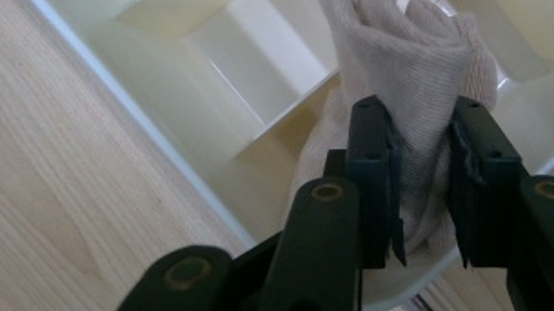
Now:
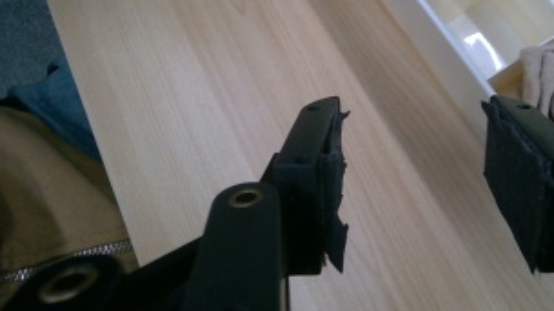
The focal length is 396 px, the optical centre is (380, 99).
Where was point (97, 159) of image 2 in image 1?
out of view
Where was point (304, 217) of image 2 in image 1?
on the gripper
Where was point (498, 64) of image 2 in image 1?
[309, 63]
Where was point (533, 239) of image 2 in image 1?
on the gripper
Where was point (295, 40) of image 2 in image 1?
out of view
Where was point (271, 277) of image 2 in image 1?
on the gripper
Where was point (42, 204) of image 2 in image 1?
out of view
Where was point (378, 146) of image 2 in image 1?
[147, 202]
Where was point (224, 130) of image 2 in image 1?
out of view
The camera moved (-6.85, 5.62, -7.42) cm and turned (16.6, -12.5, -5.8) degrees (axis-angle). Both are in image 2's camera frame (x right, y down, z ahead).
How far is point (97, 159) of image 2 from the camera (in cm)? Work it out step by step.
Match in image 1: out of view, so can't triangulate
Depth ≈ 31.4 cm
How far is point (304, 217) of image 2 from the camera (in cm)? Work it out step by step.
Match in image 1: it moves with the camera, so can't triangulate
Depth ≈ 7.4 cm
